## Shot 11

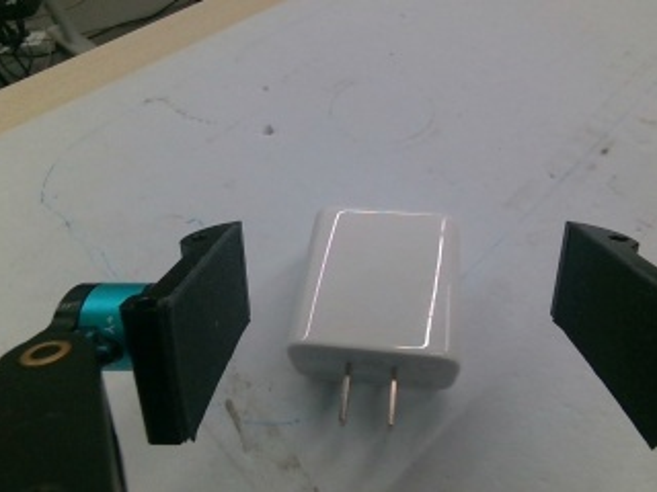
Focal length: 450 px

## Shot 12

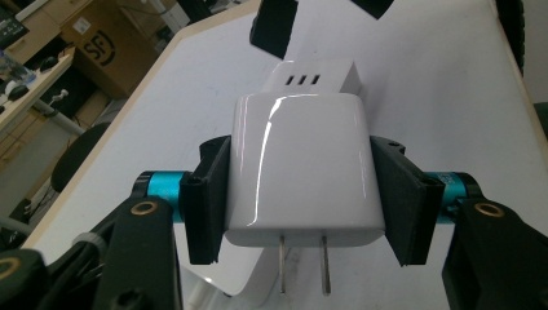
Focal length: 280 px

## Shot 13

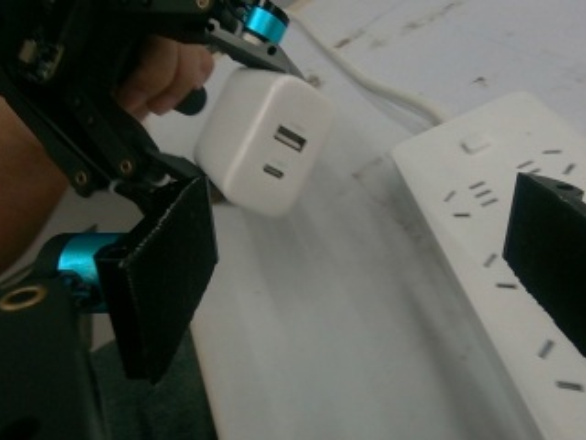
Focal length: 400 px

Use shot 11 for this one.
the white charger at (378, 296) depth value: 4.9 inches.
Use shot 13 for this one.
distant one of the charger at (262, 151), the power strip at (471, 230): The power strip.
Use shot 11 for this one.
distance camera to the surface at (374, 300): 4.9 inches.
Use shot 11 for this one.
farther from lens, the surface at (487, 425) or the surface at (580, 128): The surface at (580, 128).
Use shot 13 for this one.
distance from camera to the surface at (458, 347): 7.0 inches.
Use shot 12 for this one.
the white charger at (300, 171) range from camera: 3.1 inches.
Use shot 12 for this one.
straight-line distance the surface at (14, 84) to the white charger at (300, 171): 64.4 inches.
